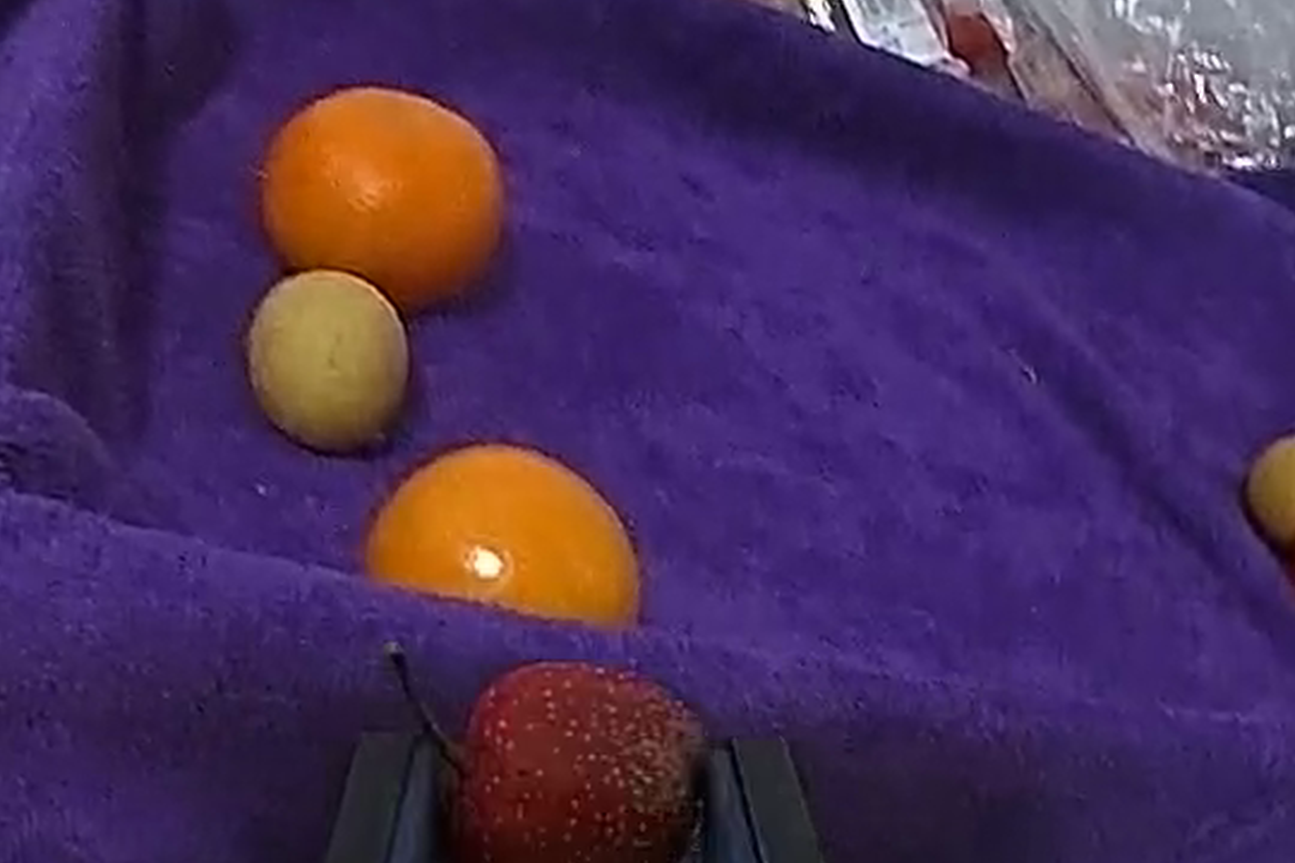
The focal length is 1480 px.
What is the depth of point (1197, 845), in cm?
19.6
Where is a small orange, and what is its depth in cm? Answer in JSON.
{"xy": [382, 185], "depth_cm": 23.2}
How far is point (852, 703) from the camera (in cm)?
16.9
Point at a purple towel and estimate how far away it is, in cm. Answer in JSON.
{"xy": [917, 379], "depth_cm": 29.8}
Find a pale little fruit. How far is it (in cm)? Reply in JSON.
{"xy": [329, 336], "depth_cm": 20.6}
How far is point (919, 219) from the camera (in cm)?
35.8
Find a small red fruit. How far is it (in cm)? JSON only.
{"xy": [569, 813], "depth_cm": 11.4}
